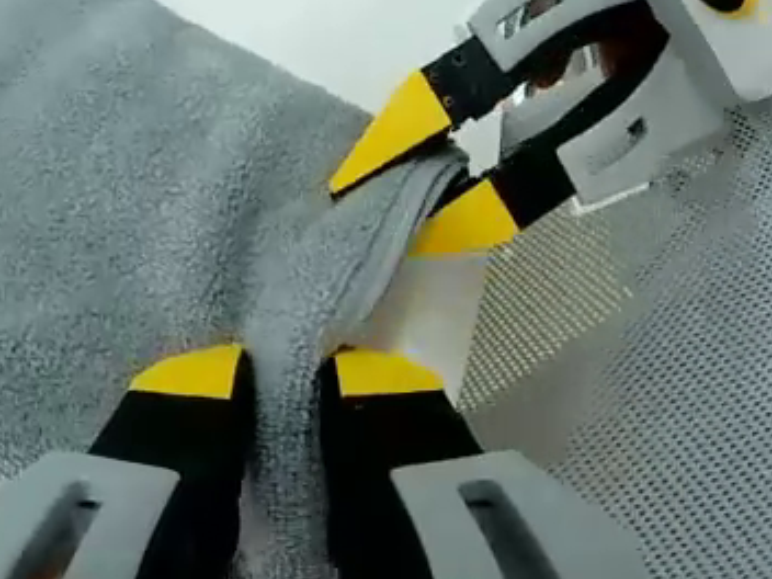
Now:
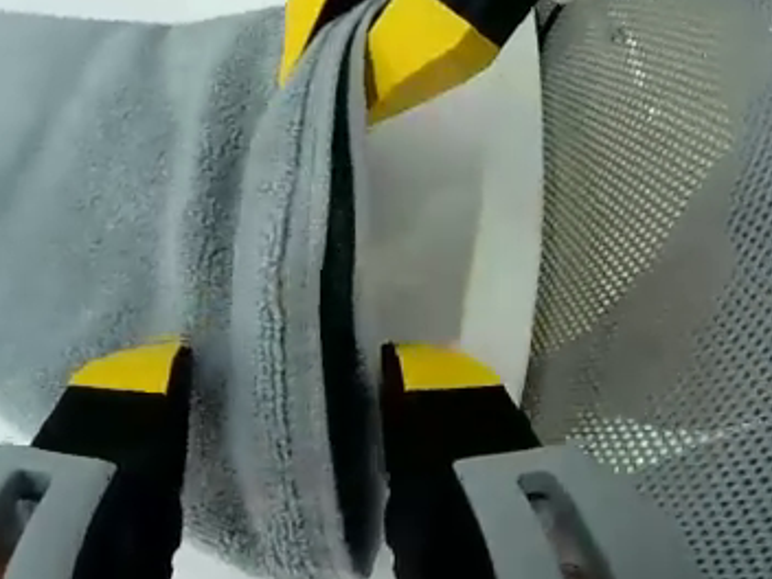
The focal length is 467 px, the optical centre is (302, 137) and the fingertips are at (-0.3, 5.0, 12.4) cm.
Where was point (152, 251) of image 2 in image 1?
[127, 255]
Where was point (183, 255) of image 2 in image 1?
[188, 284]
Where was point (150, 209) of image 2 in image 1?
[132, 206]
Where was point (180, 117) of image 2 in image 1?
[193, 128]
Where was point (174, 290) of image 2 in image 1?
[167, 312]
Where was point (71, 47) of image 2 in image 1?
out of view
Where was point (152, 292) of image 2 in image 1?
[122, 303]
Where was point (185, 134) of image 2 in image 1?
[200, 152]
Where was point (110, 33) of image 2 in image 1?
out of view
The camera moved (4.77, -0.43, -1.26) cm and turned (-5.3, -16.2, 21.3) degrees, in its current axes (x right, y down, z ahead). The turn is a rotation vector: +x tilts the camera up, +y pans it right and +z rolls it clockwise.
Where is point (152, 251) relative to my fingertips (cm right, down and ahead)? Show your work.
Same point in image 1: (127, 255)
Lens distortion: large, but it has little effect on this depth
With the camera's turn undone = (127, 255) rotated by (5.3, 16.2, -21.3) degrees = (308, 234)
Shift in x = 308 − 152 = 156 px
Pixels from centre = 308 − 302 = 6 px
Depth = (focal length × move right − pixels from centre × move ahead) / shift = (467 × 4.77 − 6 × (-1.26)) / 156 = (2227.59 − (-7.56)) / 156 = 2235.15 / 156 = 14.3 cm
Right of the camera ≈ -4.9 cm
Down from the camera ≈ 3.7 cm
Offset = (right, down, depth) − fingertips = (-4.9, 3.7, 14.3) − (-0.3, 5.0, 12.4) = (-4.6, -1.3, 1.9) cm
Would the fingertips close on that exact spot? no
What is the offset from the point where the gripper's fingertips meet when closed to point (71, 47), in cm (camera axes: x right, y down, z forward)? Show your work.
Same point in image 1: out of view, so can't triangulate
Estimated depth ≈ 22.3 cm
Right of the camera ≈ -12.3 cm
Down from the camera ≈ -4.8 cm
Offset = (right, down, depth) − fingertips = (-12.3, -4.8, 22.3) − (-0.3, 5.0, 12.4) = (-12.0, -9.8, 9.9) cm
Would the fingertips close on that exact spot? no
